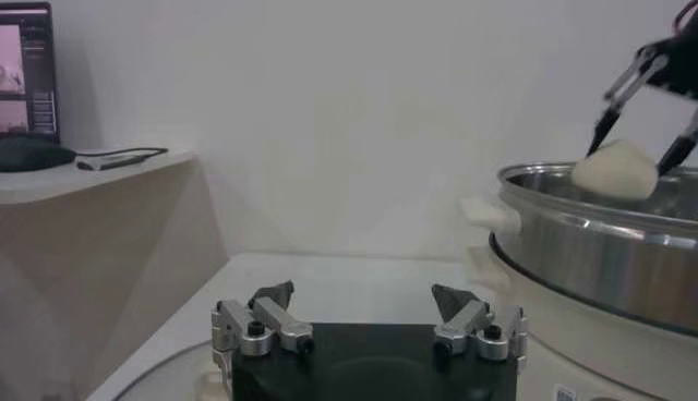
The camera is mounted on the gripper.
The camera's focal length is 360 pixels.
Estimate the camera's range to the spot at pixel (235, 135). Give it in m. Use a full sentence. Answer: The distance between the lens and the spot at pixel (235, 135) is 0.688 meters.
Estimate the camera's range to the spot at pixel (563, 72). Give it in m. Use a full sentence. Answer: The distance between the lens and the spot at pixel (563, 72) is 0.598 meters.
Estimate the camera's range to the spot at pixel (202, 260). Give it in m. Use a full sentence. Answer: The distance between the lens and the spot at pixel (202, 260) is 0.763 meters.
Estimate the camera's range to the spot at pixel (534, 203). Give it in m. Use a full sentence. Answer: The distance between the lens and the spot at pixel (534, 203) is 0.289 meters.
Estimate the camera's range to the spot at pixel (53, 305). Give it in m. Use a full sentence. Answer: The distance between the lens and the spot at pixel (53, 305) is 0.835 meters.
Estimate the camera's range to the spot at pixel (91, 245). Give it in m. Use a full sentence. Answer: The distance between the lens and the spot at pixel (91, 245) is 0.781 meters.
